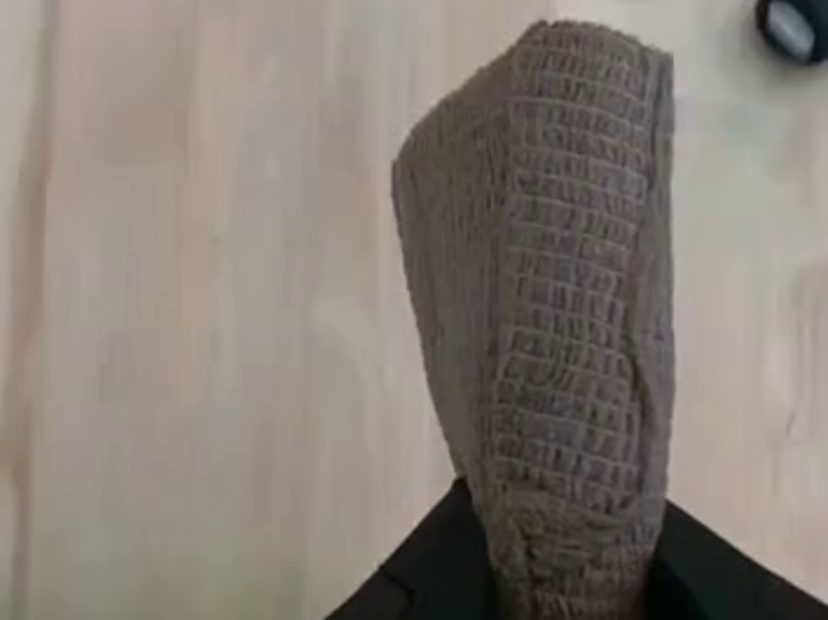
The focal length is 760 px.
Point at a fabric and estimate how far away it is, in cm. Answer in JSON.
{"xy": [532, 164], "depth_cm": 7.9}
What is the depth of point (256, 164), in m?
0.273
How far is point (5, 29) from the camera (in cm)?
25.7
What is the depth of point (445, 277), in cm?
8.6
